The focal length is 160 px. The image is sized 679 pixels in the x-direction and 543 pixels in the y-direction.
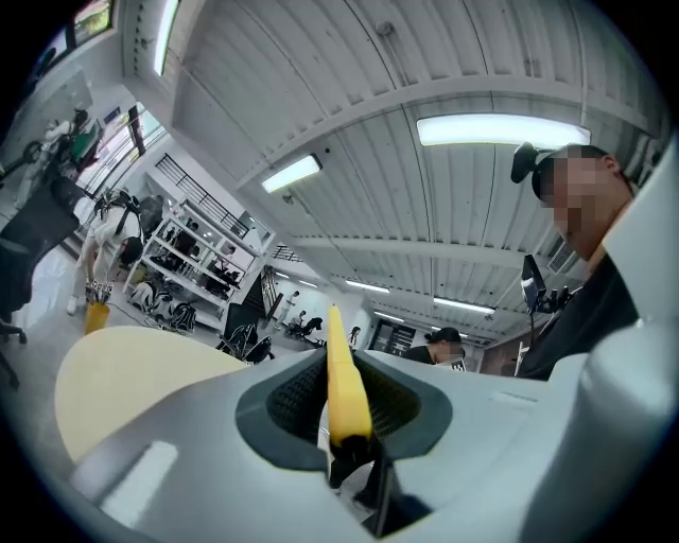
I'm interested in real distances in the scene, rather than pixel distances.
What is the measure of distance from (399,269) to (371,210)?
162.9 centimetres

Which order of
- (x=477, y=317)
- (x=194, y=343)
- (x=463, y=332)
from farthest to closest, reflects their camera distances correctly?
(x=463, y=332), (x=477, y=317), (x=194, y=343)

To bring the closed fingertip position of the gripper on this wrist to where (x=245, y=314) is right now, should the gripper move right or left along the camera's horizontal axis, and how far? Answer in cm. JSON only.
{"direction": "left", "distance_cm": 104.9}

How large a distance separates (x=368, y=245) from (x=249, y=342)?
7.661ft

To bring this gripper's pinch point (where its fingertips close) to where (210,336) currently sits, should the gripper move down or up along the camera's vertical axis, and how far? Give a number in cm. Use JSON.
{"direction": "down", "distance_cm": 116.7}

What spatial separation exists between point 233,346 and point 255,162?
2.716 meters

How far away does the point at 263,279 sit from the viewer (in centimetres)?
682.0

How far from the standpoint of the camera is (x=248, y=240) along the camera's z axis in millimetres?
7995

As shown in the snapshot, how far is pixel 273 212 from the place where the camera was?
139.86 inches

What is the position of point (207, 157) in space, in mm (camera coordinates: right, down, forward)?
(-2614, -2273, 2272)

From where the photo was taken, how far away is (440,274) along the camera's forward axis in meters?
2.754

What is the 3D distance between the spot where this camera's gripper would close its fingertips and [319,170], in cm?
178.7

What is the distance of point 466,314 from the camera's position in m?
3.592

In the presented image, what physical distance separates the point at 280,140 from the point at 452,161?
2012 mm

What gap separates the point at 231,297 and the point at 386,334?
17.210 ft

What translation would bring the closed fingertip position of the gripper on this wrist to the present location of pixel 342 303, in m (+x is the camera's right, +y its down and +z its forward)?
(0.141, 1.154, 5.631)

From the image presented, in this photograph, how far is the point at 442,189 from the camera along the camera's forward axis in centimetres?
143.3

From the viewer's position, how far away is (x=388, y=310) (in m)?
5.639

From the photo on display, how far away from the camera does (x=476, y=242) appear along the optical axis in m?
1.744

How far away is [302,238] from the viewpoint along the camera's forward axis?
399.9 cm

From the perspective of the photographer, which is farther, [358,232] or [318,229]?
[318,229]

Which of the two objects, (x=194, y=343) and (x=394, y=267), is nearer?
(x=194, y=343)

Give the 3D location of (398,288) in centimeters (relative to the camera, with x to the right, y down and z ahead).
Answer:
(166.3, 50.7, 425.3)

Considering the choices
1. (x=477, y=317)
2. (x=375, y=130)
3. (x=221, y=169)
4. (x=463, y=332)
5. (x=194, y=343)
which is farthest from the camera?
(x=463, y=332)

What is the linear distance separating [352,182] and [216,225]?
256.2 cm

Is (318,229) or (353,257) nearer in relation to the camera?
(318,229)

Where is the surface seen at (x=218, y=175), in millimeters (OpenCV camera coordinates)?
(-2473, -1968, 2564)
